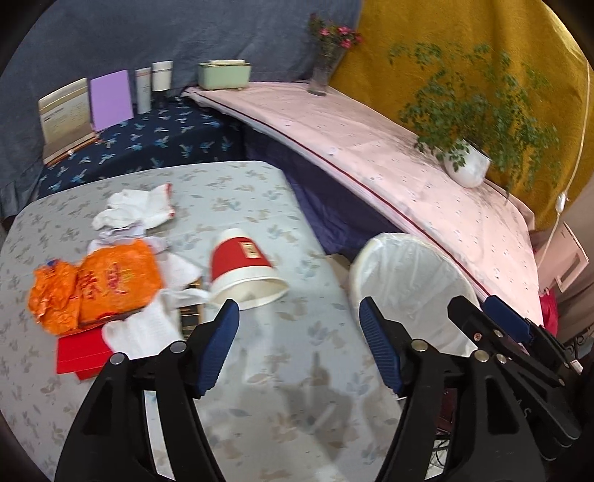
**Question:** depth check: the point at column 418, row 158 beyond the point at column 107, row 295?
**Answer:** yes

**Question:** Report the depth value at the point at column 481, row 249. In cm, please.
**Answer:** 37.1 centimetres

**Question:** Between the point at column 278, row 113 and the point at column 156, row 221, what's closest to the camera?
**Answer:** the point at column 156, row 221

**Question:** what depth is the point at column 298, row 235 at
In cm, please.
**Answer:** 32.8 centimetres

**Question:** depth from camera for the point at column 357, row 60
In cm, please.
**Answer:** 82.5 centimetres

